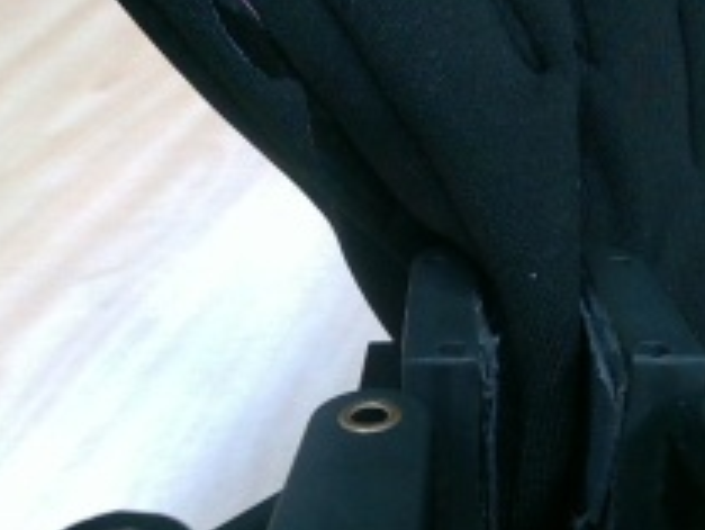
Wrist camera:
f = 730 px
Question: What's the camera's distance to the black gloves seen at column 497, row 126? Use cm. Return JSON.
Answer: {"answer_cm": 9.7}

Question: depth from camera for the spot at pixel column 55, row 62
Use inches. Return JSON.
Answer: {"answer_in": 14.1}

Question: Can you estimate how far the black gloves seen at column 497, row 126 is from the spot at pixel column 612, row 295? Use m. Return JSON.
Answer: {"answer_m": 0.027}

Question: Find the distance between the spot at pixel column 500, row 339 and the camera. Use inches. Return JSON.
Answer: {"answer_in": 3.8}

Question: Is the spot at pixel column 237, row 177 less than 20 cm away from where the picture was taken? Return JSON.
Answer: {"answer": false}

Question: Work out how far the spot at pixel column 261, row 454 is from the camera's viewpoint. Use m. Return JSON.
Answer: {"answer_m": 0.261}

